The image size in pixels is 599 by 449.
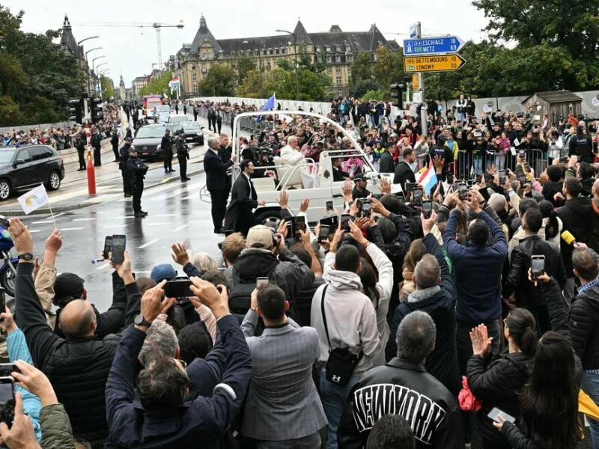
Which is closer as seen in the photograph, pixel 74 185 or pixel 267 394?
pixel 267 394

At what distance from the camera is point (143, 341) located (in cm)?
422

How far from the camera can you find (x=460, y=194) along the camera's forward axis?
26.2 feet

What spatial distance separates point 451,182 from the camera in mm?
11297

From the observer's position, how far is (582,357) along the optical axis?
5.60 meters

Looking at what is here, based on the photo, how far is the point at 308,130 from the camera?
26.2 m

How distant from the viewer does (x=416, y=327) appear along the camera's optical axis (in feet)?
14.5

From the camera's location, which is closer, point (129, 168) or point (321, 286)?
point (321, 286)

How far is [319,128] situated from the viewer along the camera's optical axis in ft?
98.2

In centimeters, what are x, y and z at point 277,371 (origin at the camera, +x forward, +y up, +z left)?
(468, -89, 13)

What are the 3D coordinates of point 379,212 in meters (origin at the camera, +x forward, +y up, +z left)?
(7.98, 0.12, -0.83)

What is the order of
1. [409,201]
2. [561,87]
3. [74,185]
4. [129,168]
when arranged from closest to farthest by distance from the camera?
[409,201]
[129,168]
[74,185]
[561,87]

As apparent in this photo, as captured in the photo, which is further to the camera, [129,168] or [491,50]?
[491,50]

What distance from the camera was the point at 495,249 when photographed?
6.73 m

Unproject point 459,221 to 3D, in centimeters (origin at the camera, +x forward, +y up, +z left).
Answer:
(780, 3, -161)

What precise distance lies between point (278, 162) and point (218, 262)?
2.50m

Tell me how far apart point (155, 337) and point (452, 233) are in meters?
3.72

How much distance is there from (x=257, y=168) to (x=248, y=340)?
32.3 ft

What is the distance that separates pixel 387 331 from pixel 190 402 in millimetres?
2923

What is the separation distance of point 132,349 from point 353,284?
1.96 meters

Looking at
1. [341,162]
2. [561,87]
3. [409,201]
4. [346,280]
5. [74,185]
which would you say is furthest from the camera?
[561,87]

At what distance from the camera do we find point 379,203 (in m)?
7.86

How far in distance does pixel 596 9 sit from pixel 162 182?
2821cm
